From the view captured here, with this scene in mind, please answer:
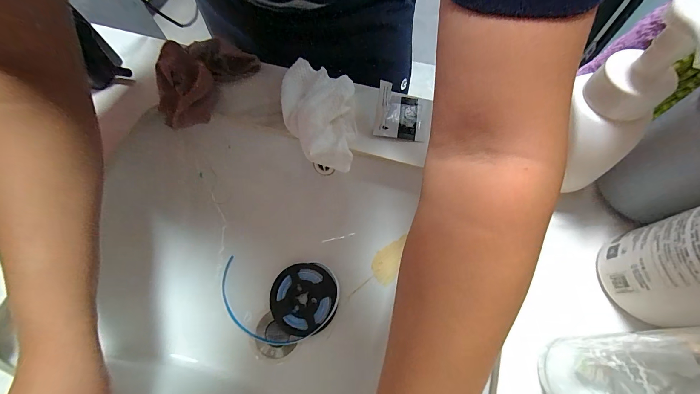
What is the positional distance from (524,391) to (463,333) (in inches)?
5.02

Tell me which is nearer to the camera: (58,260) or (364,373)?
(58,260)

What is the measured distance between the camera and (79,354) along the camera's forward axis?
22.3cm

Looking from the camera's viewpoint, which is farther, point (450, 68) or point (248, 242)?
point (248, 242)

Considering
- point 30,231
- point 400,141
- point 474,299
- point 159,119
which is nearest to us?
point 474,299

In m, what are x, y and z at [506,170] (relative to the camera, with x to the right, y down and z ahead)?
(0.092, -0.016, 0.173)

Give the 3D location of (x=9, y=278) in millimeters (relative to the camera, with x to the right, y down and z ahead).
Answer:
(-258, 61, 222)

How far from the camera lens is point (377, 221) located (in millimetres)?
408

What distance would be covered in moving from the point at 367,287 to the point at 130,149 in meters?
0.354

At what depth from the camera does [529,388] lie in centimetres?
24.4

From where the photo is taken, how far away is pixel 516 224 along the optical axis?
17.1cm

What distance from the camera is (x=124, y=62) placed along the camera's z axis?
0.403 m

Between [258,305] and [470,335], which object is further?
[258,305]

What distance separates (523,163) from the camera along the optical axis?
0.556ft

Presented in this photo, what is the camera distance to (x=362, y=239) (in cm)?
41.5

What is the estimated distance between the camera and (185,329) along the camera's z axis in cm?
37.0

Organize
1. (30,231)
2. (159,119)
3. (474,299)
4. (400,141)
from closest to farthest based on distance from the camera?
(474,299), (30,231), (400,141), (159,119)

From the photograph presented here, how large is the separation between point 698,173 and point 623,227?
0.072 m

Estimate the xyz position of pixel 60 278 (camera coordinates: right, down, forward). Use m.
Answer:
(-0.226, 0.063, 0.229)

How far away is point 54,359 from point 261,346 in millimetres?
223

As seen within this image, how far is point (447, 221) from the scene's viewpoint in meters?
0.192

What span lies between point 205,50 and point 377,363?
1.444ft

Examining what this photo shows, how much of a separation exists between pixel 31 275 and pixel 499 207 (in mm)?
335
